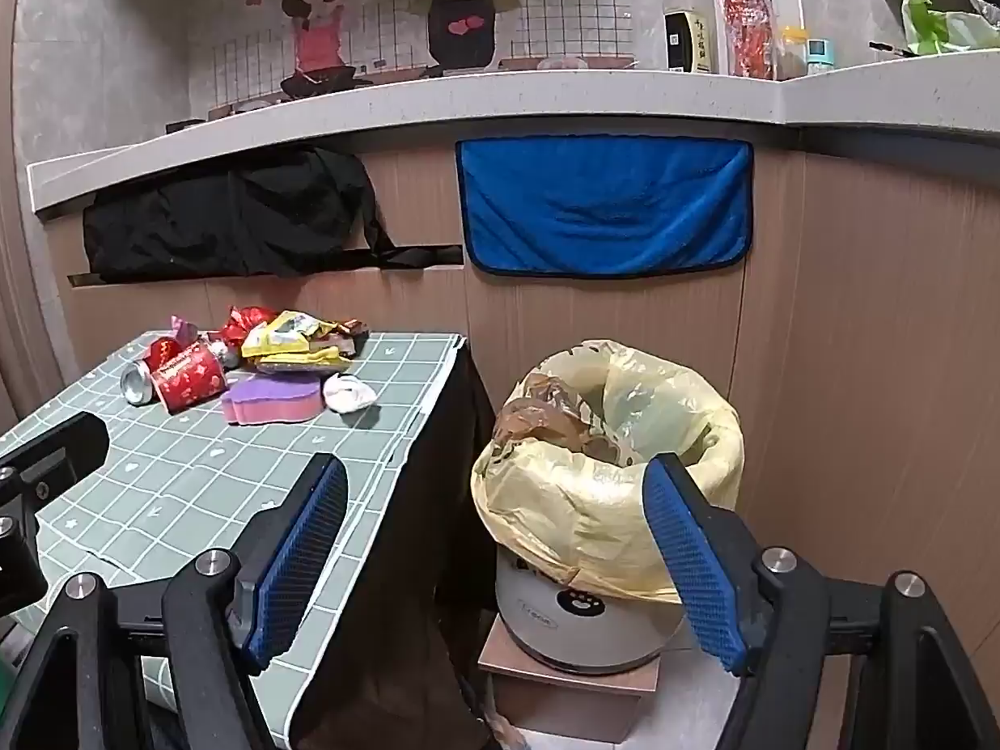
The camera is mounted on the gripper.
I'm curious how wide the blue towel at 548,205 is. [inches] Maybe 6.9 in.
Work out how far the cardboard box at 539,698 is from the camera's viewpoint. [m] It's roughly 0.508 m from the lens.
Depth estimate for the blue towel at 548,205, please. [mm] About 583 mm.
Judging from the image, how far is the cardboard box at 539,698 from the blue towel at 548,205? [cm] Around 62.8 cm.
